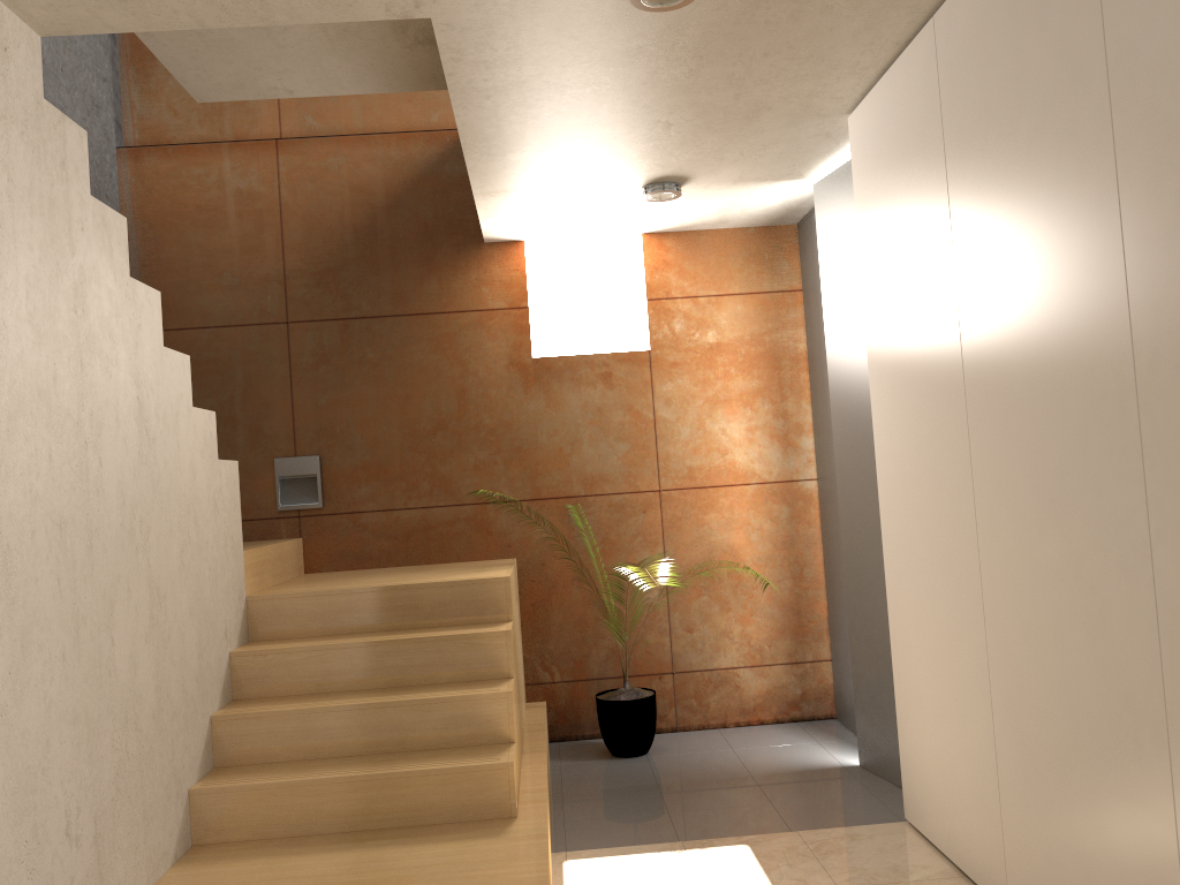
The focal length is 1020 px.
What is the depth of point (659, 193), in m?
4.390
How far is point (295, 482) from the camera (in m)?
5.063
